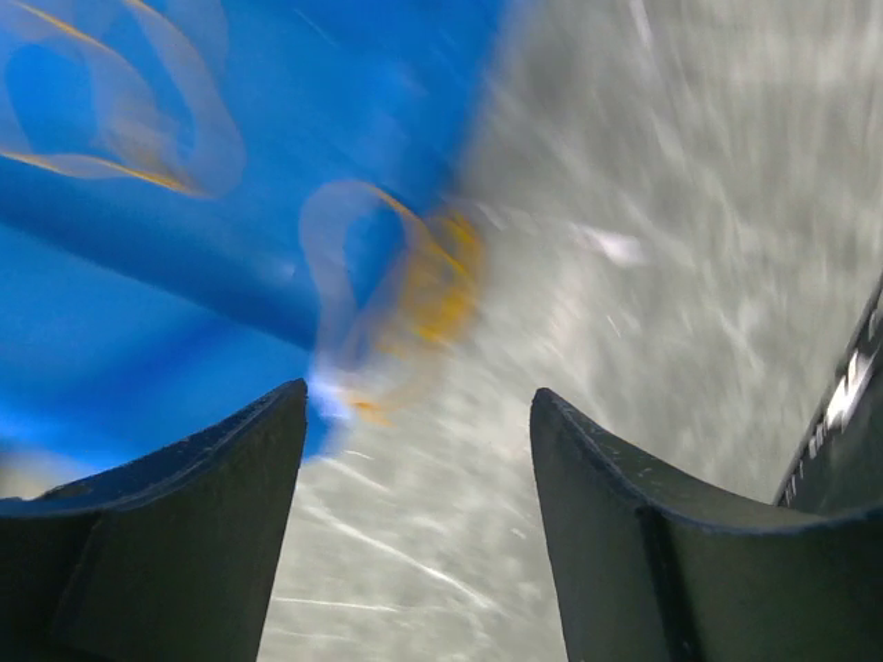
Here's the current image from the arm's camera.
Align with the blue bin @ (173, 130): left or right?
Pretty sure it's left.
Depth of the blue bin from the viewer in meters?
0.218 m, roughly.
